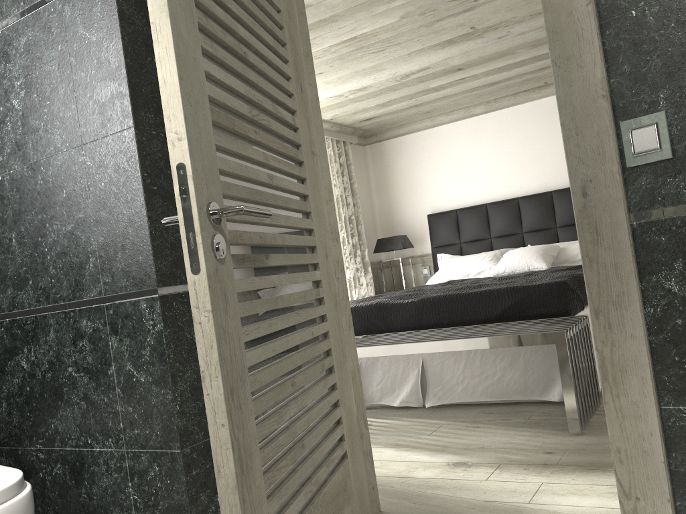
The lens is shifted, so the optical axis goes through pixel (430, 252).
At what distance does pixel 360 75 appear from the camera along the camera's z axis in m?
5.27

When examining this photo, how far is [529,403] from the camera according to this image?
3.90 metres

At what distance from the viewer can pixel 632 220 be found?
1.65 m

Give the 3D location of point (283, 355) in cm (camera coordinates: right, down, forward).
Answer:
(-46, 32, 182)

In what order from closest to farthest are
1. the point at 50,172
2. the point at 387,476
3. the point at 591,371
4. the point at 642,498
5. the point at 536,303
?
the point at 642,498 → the point at 50,172 → the point at 387,476 → the point at 591,371 → the point at 536,303

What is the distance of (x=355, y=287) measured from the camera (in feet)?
22.8

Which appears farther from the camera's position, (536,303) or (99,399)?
(536,303)

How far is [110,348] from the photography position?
2091 mm

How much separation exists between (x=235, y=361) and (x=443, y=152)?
19.8ft

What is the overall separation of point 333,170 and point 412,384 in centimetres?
346

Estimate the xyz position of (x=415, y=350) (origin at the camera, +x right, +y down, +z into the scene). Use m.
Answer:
(-0.10, 0.59, 3.54)

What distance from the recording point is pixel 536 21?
4.64 m

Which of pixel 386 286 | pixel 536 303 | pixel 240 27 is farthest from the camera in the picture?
pixel 386 286

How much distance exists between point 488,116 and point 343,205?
2026 millimetres

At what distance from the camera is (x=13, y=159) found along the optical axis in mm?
2299

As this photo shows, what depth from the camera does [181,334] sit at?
6.64ft

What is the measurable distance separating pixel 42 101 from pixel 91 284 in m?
0.72

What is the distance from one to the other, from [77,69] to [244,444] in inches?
60.2

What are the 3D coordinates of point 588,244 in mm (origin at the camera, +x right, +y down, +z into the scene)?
(462, -23, 1714)

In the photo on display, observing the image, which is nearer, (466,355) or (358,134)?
(466,355)

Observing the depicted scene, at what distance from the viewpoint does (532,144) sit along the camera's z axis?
6.77 m

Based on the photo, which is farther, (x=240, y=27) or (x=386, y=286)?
(x=386, y=286)

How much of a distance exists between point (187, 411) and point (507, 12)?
11.9 ft
